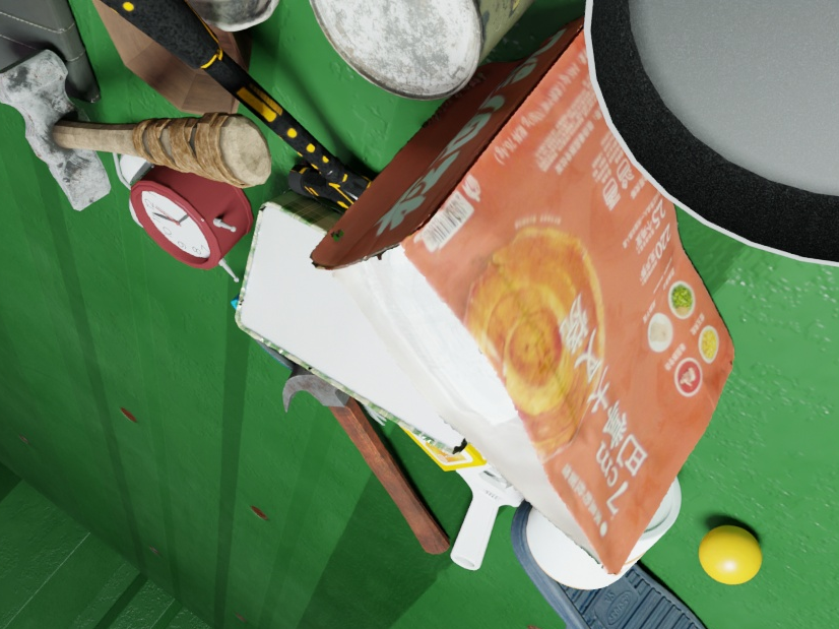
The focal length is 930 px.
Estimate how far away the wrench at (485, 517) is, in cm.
88.0
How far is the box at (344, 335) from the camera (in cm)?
65.9
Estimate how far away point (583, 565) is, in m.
0.63
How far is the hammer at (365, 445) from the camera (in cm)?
89.7
